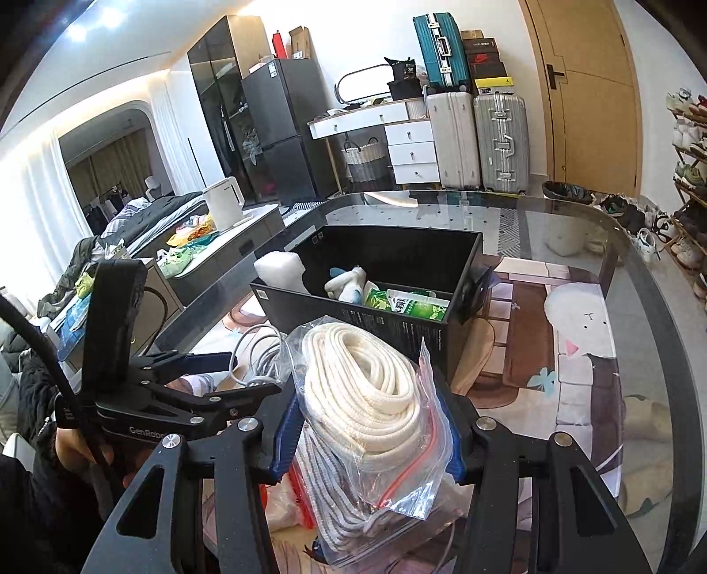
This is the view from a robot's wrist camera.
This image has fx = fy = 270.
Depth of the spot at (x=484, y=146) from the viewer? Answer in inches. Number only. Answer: 56.1
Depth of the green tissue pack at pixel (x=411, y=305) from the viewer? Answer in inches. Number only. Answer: 9.2
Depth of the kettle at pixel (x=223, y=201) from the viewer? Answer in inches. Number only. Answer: 40.0
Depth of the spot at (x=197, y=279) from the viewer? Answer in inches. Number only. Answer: 33.1
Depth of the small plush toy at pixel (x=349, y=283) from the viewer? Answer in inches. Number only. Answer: 10.2
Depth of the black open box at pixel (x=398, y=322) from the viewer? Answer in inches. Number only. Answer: 6.3
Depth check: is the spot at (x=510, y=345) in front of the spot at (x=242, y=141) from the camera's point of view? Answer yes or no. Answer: yes
